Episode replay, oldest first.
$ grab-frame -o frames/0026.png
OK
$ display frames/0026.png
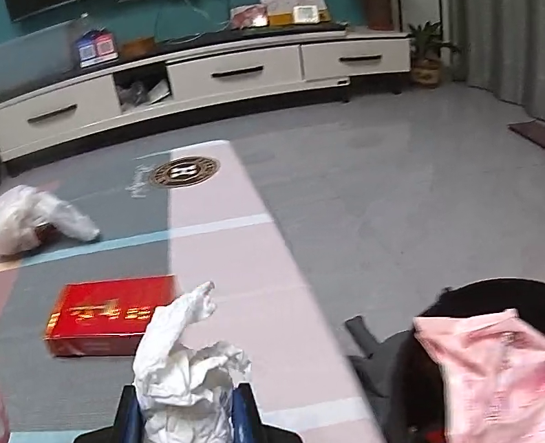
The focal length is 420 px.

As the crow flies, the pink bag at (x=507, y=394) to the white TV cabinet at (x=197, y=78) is 178.5 cm.
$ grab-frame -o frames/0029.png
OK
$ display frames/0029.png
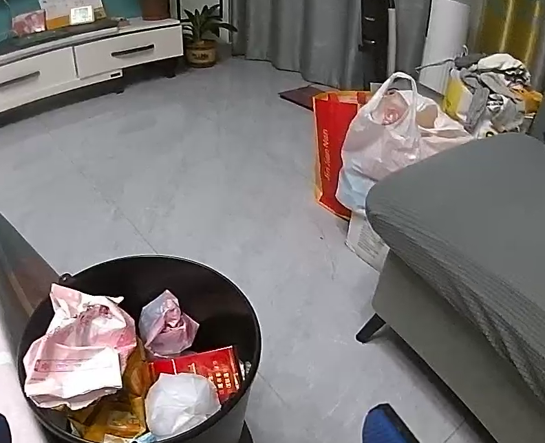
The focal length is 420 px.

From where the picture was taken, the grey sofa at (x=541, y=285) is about 50.6 cm away.
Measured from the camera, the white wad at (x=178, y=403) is 31.3 cm away.
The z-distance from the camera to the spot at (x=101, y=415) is 34.4 cm.
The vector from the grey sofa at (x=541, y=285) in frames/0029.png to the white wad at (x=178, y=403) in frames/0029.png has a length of 50.1 cm.
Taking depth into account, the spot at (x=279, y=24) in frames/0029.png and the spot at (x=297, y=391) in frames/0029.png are 218.6 cm apart.
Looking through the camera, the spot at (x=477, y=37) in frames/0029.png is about 147.8 cm away.
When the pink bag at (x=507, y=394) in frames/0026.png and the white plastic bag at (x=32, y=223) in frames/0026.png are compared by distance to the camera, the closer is the pink bag.
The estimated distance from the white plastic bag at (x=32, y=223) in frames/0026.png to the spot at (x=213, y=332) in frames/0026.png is 22.2 cm.
